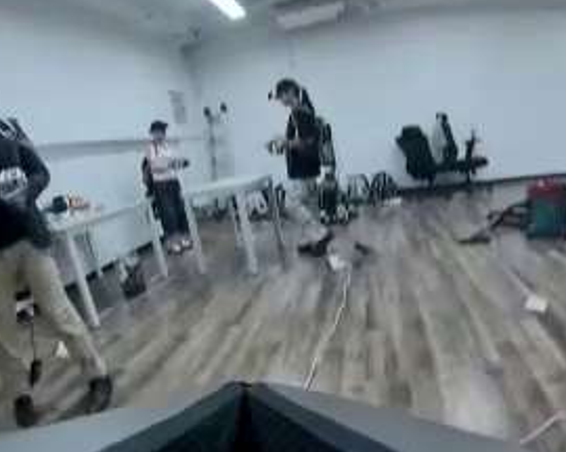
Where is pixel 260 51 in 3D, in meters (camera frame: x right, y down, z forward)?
(-0.319, -2.916, 4.906)

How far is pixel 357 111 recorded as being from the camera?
15.651ft

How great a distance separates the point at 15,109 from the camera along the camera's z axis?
2.17 meters

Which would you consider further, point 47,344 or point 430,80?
point 430,80

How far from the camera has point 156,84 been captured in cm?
420.0

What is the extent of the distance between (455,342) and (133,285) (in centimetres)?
231.4

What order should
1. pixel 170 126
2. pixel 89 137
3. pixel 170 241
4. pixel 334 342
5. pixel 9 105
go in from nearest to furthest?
1. pixel 334 342
2. pixel 9 105
3. pixel 89 137
4. pixel 170 241
5. pixel 170 126

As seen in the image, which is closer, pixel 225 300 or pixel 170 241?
pixel 225 300

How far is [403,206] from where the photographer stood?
13.605ft

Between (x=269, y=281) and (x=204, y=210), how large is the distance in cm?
318.5

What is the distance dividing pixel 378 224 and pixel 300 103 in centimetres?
161.2

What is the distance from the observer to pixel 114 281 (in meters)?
2.90

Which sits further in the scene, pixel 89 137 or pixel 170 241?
pixel 170 241

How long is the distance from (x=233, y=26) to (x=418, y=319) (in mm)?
5122

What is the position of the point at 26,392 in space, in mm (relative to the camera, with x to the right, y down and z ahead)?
(-1211, 810, 1129)

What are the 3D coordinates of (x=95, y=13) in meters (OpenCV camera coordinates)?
(-2.200, -2.608, 3.024)

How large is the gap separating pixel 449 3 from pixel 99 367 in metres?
5.86

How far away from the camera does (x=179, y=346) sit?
1668 millimetres

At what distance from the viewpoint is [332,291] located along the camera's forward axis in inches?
82.74

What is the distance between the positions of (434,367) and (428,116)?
4259 millimetres

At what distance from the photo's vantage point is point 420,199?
431.8 centimetres

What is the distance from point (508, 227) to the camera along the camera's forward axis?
2.69 meters

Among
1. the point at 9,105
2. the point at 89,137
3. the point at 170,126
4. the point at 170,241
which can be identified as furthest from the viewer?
the point at 170,126
